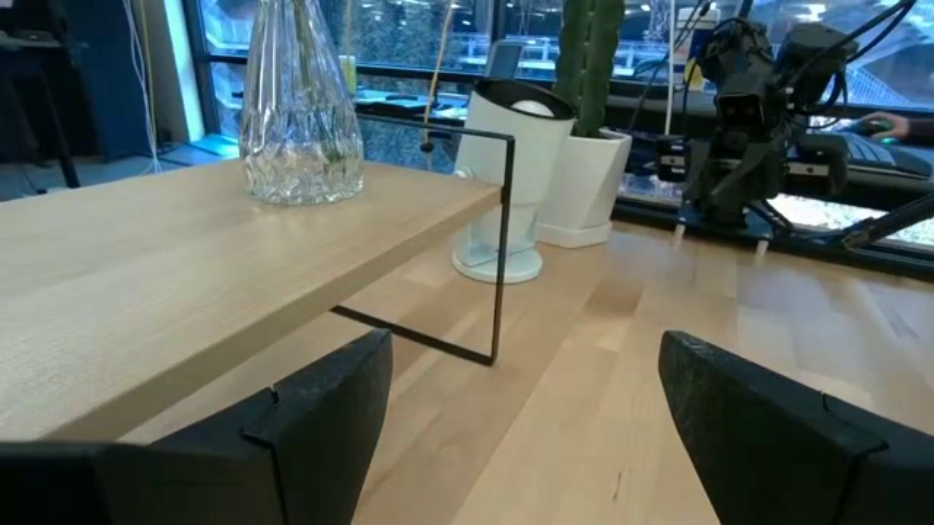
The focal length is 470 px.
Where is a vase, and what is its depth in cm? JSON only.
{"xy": [299, 129], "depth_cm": 25.0}
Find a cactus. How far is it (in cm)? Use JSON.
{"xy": [591, 26], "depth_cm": 53.5}
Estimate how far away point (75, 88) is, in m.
3.513
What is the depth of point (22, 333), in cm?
14.0
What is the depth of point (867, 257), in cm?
61.6
